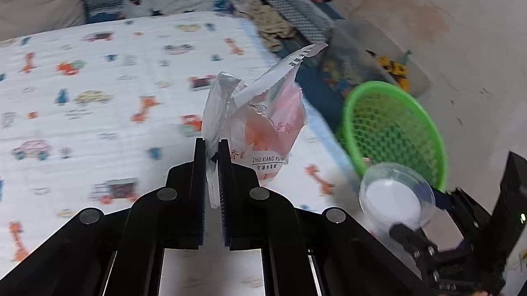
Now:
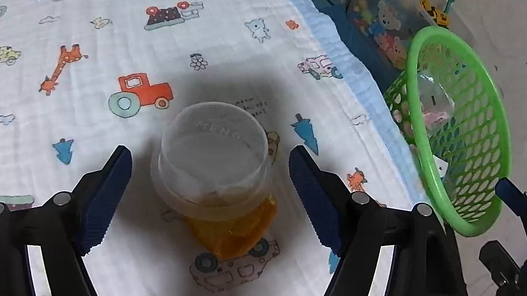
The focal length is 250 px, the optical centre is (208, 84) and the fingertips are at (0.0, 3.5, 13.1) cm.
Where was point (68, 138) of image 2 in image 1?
[159, 147]
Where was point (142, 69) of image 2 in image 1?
[194, 113]
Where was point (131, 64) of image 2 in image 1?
[188, 109]
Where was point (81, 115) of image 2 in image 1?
[165, 135]
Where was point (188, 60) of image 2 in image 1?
[219, 109]
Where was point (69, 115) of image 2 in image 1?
[157, 135]
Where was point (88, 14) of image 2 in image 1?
[153, 77]
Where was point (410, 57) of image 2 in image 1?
[347, 105]
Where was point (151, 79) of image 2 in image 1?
[200, 117]
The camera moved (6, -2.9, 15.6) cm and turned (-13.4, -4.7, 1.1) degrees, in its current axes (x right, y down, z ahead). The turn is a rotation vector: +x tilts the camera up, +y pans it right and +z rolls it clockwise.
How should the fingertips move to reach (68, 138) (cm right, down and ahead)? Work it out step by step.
In image 1: (159, 147)
Lens distortion: too large to triangulate
Depth by eye ≈ 14.5 cm
Right of the camera ≈ -9.3 cm
Down from the camera ≈ 3.6 cm
From the fingertips = (right, down, depth) − fingertips = (-9.3, 3.6, 14.5) − (0.0, 3.5, 13.1) = (-9.3, 0.1, 1.4) cm
Is that point where the fingertips would close? no
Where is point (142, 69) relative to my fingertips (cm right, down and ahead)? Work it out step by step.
In image 1: (194, 113)
Lens distortion: small
Without the rotation = (194, 113) rotated by (13.4, 4.7, -1.1) degrees = (215, 54)
Shift in x = 215 − 142 = 73 px
Pixels from centre = 215 − 208 = 7 px
Depth = (focal length × move right − pixels from centre × move ahead) / shift = (250 × 6 − 7 × 15.6) / 73 = (1500 − 109.2) / 73 = 1390.8 / 73 = 19.1 cm
Right of the camera = (x − centre x) × depth / focal length = (142 − 208) × 19.1 / 250 = -5.0 cm
Down from the camera = (y − centre y) × depth / focal length = (69 − 84) × 19.1 / 250 = -1.1 cm
From the fingertips = (right, down, depth) − fingertips = (-5.0, -1.1, 19.1) − (0.0, 3.5, 13.1) = (-5.0, -4.6, 6.0) cm
Is that point where the fingertips would close? no
